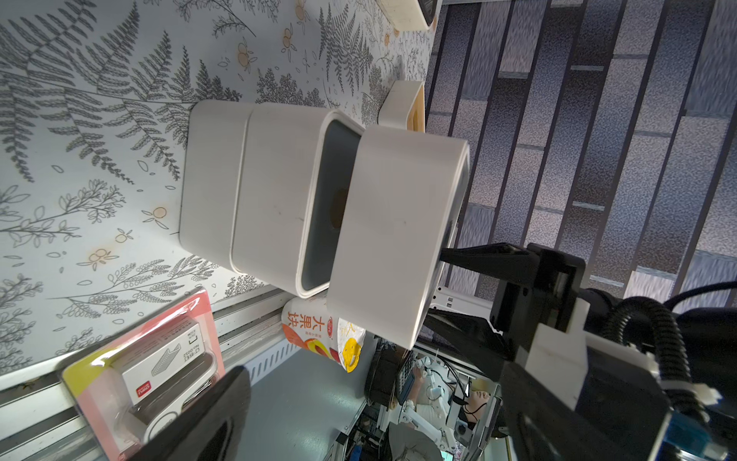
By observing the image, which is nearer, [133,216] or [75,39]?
[75,39]

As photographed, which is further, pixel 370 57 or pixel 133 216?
pixel 370 57

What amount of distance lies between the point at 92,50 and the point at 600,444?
10.51 inches

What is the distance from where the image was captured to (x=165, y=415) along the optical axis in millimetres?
199

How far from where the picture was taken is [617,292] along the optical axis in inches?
26.23

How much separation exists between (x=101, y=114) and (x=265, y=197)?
102 millimetres

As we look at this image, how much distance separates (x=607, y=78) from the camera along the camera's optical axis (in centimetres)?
66.5

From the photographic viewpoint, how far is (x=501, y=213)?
76.0 centimetres

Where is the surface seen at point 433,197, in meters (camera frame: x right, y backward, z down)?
(0.033, -0.139, -0.016)

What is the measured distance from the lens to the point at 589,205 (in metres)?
0.683

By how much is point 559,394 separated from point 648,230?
2.644ft

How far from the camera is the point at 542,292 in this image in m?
0.181

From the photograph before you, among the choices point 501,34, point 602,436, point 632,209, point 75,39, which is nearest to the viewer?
point 602,436

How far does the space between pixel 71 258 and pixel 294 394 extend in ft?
1.258

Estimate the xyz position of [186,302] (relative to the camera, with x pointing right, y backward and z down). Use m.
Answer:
(-0.162, -0.226, 0.060)

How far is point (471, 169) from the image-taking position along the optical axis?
786 millimetres

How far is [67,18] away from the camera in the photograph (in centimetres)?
13.5
